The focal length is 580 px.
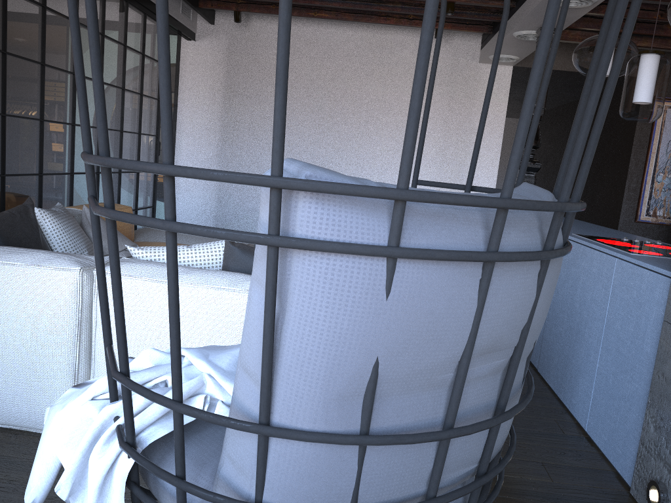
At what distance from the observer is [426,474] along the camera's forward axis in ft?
2.30

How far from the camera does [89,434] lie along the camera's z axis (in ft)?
2.63

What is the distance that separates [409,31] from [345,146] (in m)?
1.52

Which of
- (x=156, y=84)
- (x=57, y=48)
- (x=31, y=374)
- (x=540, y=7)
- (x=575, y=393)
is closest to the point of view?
(x=31, y=374)

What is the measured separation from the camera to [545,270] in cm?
71

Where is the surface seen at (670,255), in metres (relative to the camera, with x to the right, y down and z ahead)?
(1.50, 0.00, 2.60)

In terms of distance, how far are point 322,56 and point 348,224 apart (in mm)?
6752

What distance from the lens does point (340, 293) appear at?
0.58 m

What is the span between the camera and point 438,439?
65cm

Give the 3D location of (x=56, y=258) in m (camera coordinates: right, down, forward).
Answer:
(-1.03, 0.01, 2.14)

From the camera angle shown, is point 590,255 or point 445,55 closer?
point 590,255

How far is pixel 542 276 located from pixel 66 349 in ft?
6.19

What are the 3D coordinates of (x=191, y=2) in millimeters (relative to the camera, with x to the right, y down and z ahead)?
(-1496, -2632, 6042)

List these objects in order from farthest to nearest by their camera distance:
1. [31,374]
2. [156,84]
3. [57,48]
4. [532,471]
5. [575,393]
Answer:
[156,84] > [57,48] > [575,393] > [532,471] > [31,374]

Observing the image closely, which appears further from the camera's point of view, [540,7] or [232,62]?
[232,62]

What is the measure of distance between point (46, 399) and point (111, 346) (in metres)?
1.56

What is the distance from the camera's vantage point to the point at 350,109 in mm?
6975

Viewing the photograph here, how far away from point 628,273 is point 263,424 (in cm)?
218

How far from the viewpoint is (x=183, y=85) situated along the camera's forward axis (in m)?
7.06

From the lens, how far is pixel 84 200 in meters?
4.75

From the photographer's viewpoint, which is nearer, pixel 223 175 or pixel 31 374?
pixel 223 175

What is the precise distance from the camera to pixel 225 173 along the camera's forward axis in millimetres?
555

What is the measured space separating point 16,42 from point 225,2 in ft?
9.98
